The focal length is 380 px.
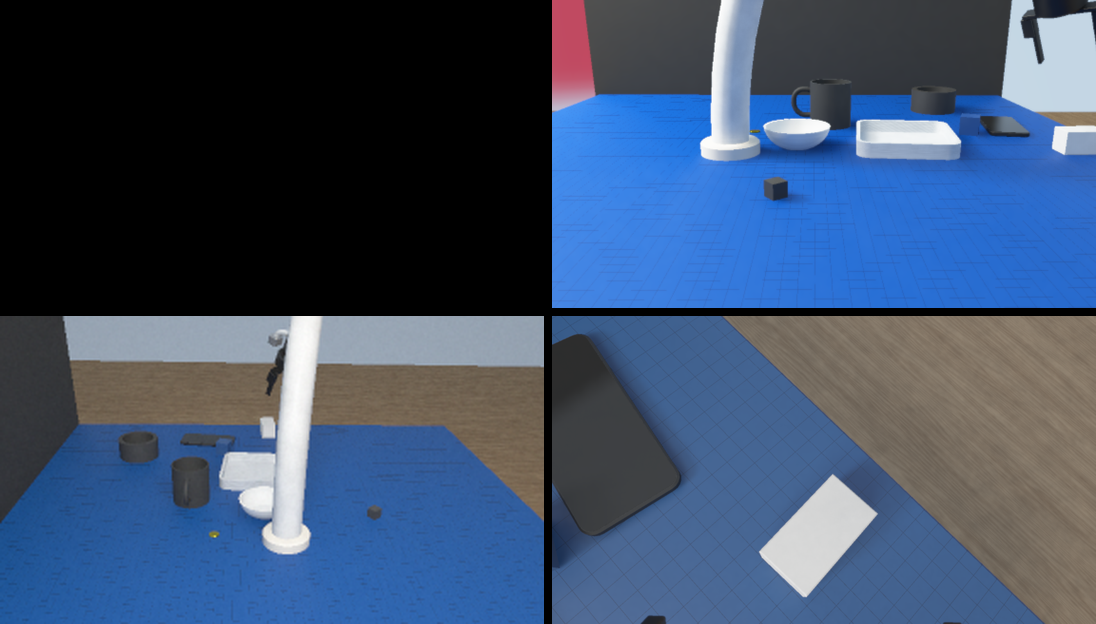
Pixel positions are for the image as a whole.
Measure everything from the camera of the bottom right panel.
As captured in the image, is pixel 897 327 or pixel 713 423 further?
pixel 897 327

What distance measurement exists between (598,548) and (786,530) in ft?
0.412

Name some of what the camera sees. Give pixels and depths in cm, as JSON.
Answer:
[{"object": "phone", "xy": [602, 442], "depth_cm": 25.7}, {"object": "box", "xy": [817, 535], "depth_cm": 22.4}]

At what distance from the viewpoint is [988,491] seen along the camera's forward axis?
119.4cm

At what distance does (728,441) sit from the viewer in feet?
0.906

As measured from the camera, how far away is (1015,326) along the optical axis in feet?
4.645

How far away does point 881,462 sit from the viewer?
46.66 inches

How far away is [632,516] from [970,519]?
108.0cm

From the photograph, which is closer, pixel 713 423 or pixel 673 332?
pixel 713 423

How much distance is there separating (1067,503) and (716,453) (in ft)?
4.186

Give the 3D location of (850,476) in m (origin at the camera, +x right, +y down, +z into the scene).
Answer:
(0.020, 0.004, 0.278)

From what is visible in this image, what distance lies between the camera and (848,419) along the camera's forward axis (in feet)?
4.003

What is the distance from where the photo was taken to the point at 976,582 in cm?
26.4

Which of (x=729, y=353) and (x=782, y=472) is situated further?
(x=729, y=353)

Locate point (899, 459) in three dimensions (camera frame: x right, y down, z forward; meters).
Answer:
(0.238, -0.033, 1.195)

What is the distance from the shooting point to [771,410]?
0.287 m

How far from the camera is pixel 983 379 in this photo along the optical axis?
132.6 cm

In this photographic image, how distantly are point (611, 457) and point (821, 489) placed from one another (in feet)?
0.473
